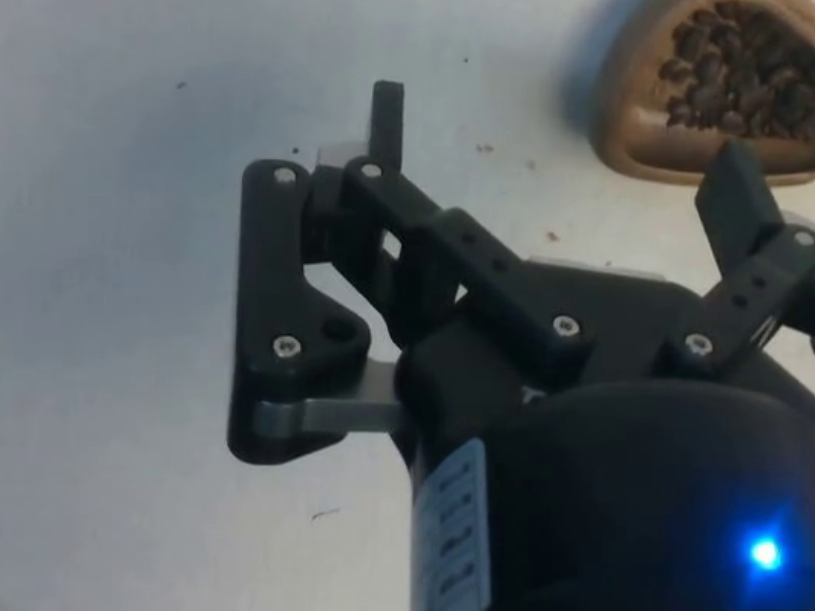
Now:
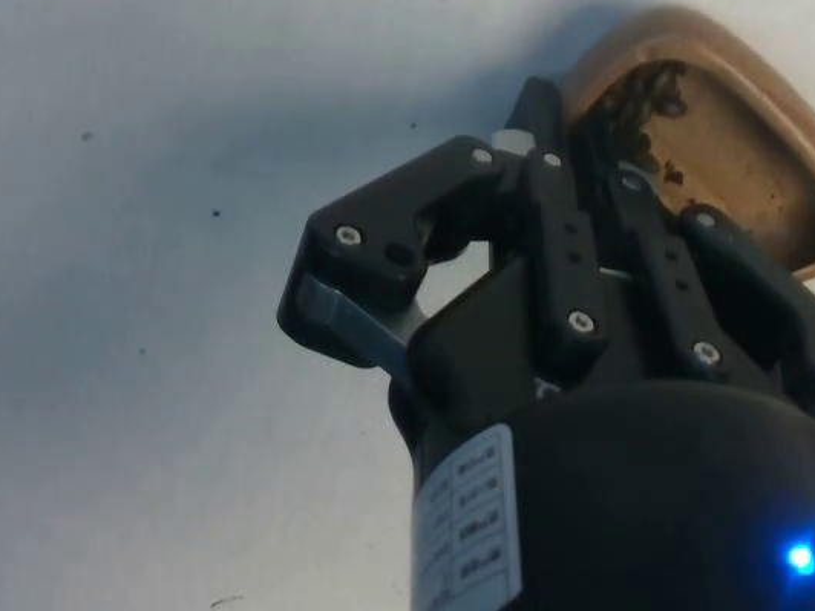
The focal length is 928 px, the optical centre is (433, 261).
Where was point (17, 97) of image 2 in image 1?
[120, 52]
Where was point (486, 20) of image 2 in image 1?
out of view
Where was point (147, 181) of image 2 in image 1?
[234, 123]
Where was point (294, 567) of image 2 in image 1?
[384, 482]
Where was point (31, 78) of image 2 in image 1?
[131, 35]
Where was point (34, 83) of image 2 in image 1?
[134, 39]
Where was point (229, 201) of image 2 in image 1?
[305, 138]
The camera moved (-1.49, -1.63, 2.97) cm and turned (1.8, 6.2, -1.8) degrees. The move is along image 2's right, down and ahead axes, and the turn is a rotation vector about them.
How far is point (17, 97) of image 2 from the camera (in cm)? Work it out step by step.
Same point in image 1: (120, 52)
Lens distortion: small
Without the rotation = (120, 52) rotated by (-1.8, -6.2, 1.8) degrees = (13, 62)
Parallax in y = 62 - 97 = -35 px
Pixels from centre = 62 - 261 = -199 px
Depth = (focal length * move down - pixels from centre * move ahead) / parallax = (928 * (-1.63) - (-199) * 2.97) / (-35) = (-1512.64 - (-591.03)) / (-35) = -921.61 / (-35) = 26.3 cm
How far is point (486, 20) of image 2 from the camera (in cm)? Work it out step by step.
Same point in image 1: out of view, so can't triangulate
Estimated depth: about 26.2 cm
